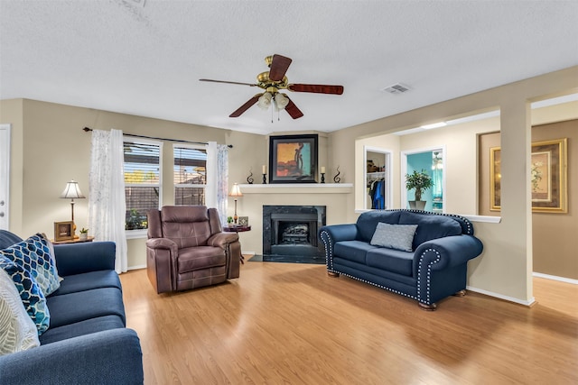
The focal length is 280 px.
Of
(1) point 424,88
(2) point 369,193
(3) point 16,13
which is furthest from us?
(2) point 369,193

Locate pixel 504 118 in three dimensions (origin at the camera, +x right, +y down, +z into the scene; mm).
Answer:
(2467, -848, 3156)

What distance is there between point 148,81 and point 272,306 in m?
2.82

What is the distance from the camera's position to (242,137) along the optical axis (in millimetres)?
5488

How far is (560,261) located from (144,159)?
20.7 feet

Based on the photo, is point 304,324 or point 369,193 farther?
point 369,193

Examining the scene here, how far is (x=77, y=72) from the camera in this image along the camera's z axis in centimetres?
282

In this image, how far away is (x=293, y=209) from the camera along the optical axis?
5328 millimetres

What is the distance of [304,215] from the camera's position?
5293mm

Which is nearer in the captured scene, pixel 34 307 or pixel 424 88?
pixel 34 307

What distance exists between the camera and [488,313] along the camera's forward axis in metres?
2.80

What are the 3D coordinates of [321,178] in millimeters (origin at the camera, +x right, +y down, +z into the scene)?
(630, -284, 5414)

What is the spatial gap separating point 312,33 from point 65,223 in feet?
12.4

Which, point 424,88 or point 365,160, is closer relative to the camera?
point 424,88

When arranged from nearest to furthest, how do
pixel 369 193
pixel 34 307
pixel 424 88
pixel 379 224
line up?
pixel 34 307 → pixel 424 88 → pixel 379 224 → pixel 369 193

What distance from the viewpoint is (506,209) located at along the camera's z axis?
314 cm

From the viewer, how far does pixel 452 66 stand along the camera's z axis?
8.86 ft

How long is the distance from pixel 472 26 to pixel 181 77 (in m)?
2.67

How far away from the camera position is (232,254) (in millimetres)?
3689

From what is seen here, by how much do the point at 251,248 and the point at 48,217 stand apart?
3.14 metres

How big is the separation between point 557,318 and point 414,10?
3.11 metres

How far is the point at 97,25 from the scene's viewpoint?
2.05 metres

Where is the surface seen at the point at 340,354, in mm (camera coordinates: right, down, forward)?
(393, 1230, 2086)
